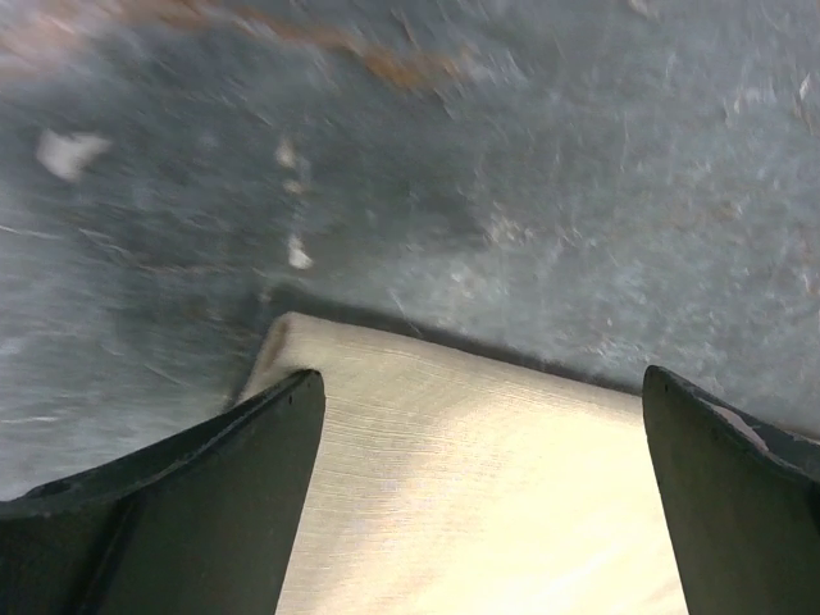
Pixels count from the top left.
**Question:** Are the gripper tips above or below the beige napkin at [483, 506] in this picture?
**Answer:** In the picture, the gripper tips are above the beige napkin at [483, 506].

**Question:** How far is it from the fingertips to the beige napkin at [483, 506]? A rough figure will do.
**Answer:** Distance is 9 cm.

